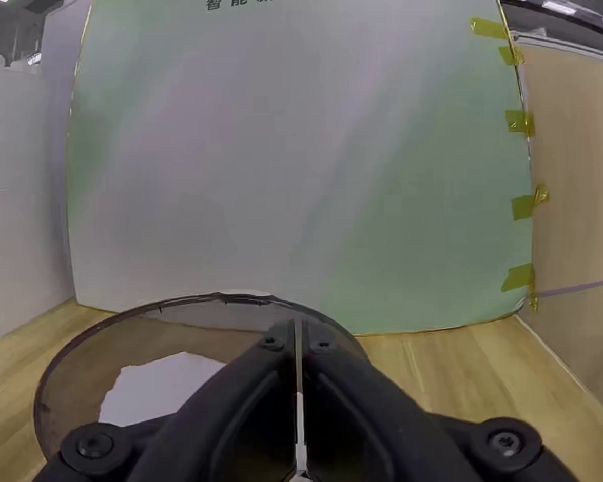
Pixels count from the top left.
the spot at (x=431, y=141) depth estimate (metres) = 0.518
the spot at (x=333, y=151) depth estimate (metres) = 0.542
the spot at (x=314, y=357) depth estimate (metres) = 0.086
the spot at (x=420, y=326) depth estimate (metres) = 0.575
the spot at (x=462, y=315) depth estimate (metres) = 0.561
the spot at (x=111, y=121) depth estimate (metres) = 0.580
